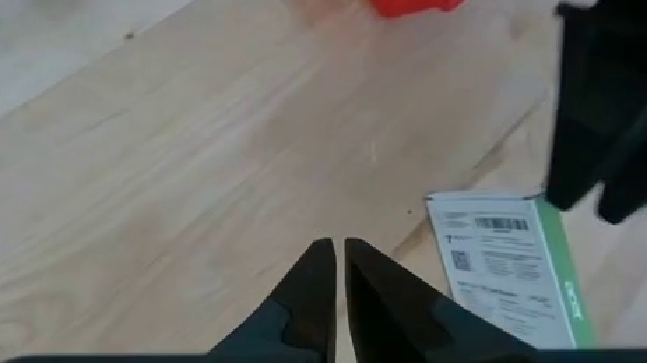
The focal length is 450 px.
Along the camera's viewing axis, the surface at (63, 321) is 204 millimetres out.
Along the camera's viewing axis, the surface at (3, 124) is 195 millimetres out.
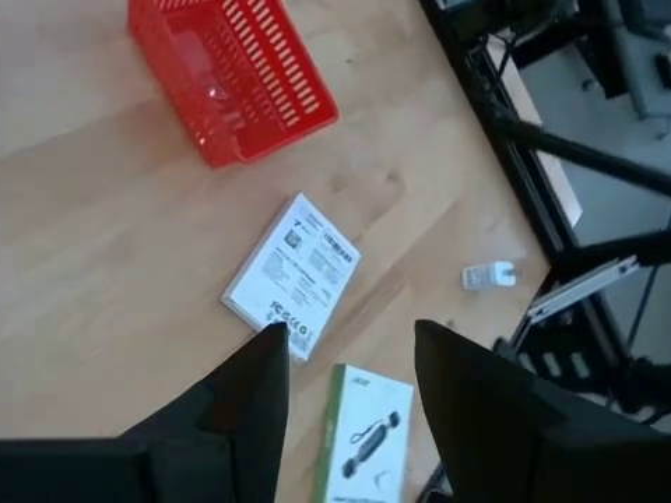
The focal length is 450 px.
Along the camera's viewing axis, the flat white packet near (292, 274) is 364 millimetres out.
Along the camera's viewing axis, the surface at (624, 137) is 3382 millimetres out.
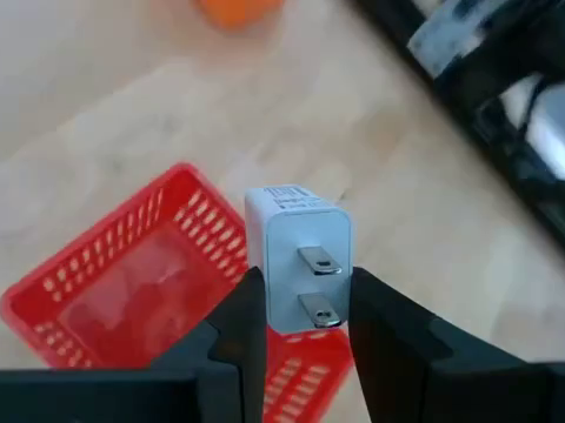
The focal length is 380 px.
Along the camera's viewing axis, the red bin near (111, 288) is 223 millimetres out.
Along the camera's viewing axis, the white plug block near (298, 254) is 101 millimetres out.
